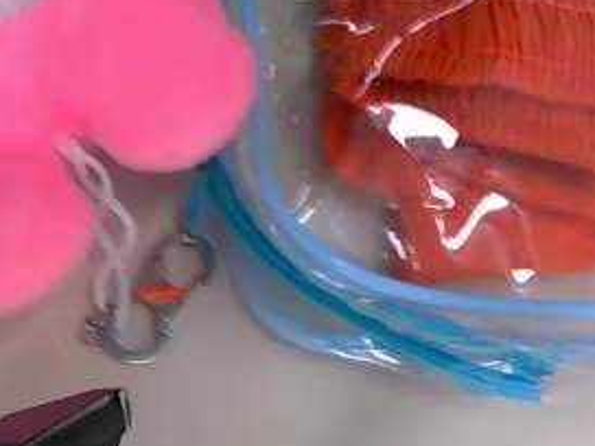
What's the camera's distance to the orange cloth at 587,33?
Options: 0.104m | 0.056m | 0.030m | 0.196m

0.196m

between point 197,3 and point 370,186 which is further from camera
Options: point 370,186 | point 197,3

point 370,186

How far off is point 403,57 from whoever took this picture?
Options: 0.199m | 0.832m | 0.407m

0.199m

